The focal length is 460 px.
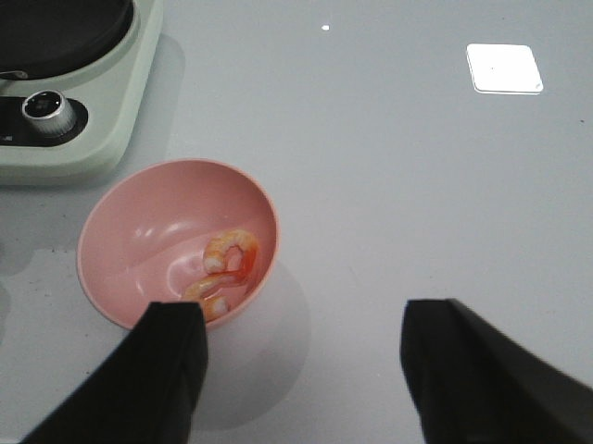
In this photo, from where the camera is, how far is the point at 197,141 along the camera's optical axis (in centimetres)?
43.0

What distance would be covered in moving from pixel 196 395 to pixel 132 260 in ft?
0.87

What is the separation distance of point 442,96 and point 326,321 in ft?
0.86

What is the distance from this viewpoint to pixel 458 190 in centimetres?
39.9

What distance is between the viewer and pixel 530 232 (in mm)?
376

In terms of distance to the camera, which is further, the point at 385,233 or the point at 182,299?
the point at 385,233

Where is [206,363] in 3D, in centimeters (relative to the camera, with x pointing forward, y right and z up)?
(10.8, -2.1, -3.6)

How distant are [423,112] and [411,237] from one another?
14.2cm

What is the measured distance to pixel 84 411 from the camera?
73 mm

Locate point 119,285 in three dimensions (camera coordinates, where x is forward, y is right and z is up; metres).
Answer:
(0.326, -0.124, -0.053)

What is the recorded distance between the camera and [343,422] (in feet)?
0.99

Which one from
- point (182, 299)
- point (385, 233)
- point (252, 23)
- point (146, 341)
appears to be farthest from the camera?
point (252, 23)

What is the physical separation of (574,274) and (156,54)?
44.7cm

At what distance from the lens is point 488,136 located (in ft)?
1.41

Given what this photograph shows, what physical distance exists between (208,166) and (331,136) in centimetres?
13.7

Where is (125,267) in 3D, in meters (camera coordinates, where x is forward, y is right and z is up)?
(0.338, -0.124, -0.042)

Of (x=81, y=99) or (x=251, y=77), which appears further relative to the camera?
(x=251, y=77)

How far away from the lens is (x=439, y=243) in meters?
0.37

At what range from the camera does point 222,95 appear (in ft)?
1.51

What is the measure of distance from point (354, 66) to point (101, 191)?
0.28 metres

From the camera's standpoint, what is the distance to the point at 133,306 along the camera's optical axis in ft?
1.04

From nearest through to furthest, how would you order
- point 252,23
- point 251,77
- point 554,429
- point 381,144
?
point 554,429, point 381,144, point 251,77, point 252,23

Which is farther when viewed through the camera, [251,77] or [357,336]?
[251,77]
